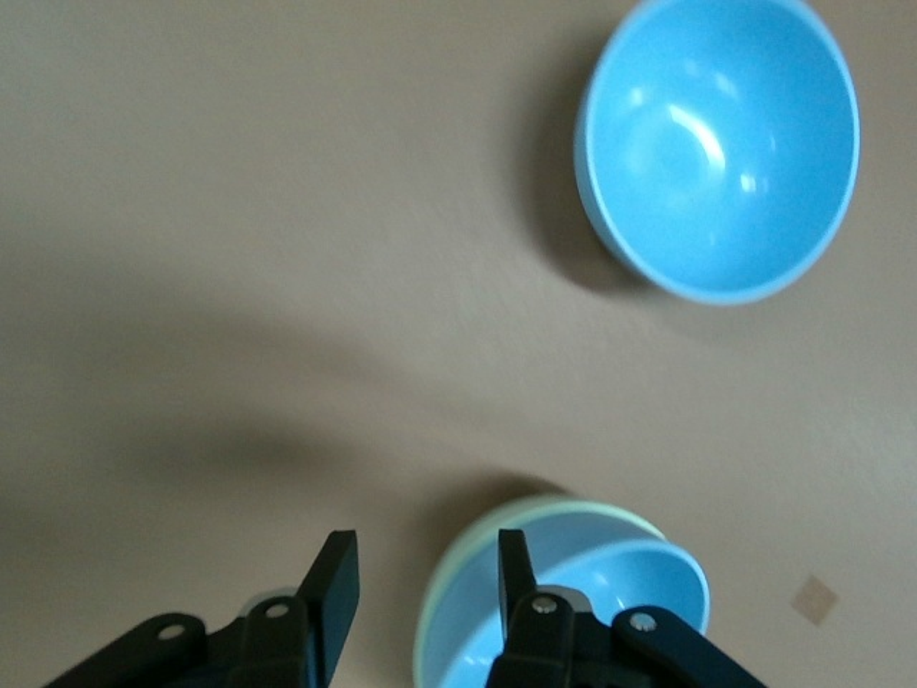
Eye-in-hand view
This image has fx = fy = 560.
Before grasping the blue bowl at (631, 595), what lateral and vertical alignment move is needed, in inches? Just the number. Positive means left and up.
-3.7, -2.8
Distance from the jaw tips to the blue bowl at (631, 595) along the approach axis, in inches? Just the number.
4.3
